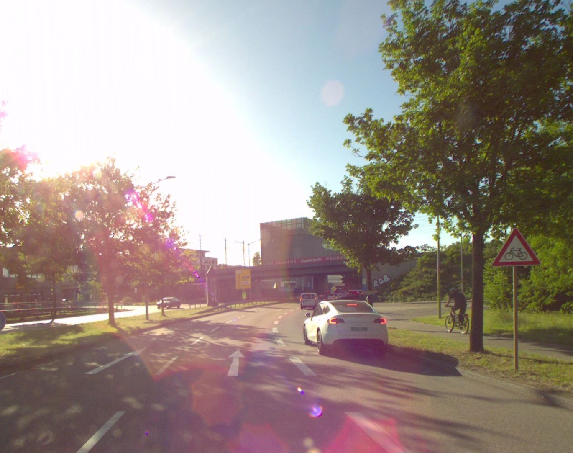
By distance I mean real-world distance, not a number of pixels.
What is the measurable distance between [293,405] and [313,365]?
3976 mm

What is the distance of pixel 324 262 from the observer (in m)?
74.4

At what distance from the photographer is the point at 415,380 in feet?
26.8

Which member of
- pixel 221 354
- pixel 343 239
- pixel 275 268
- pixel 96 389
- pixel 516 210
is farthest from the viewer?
pixel 275 268

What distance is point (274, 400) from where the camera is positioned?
6.08 metres

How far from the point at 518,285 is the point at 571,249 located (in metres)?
6.84

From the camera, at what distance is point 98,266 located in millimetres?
19277

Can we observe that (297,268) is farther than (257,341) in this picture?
Yes

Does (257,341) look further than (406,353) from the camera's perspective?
Yes

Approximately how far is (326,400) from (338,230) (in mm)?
14382

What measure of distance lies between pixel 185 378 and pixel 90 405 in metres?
2.56

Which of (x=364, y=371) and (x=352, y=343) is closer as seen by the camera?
(x=364, y=371)

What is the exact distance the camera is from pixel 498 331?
16.8 m

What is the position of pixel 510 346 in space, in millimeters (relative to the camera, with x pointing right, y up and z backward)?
(6293, -3478, -12453)

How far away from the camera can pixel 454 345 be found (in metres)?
12.7

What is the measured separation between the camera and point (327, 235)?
20.5 metres

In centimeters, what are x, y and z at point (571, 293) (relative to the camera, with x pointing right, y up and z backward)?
(1445, -367, -2355)

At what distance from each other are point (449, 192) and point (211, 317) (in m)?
25.4

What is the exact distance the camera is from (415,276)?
61.0m

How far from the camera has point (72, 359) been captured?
9988 millimetres

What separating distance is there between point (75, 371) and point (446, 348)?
986cm

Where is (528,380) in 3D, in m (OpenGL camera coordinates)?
(4.19, -2.73, -7.62)

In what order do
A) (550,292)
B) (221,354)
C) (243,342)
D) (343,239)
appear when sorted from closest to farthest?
(221,354), (243,342), (343,239), (550,292)
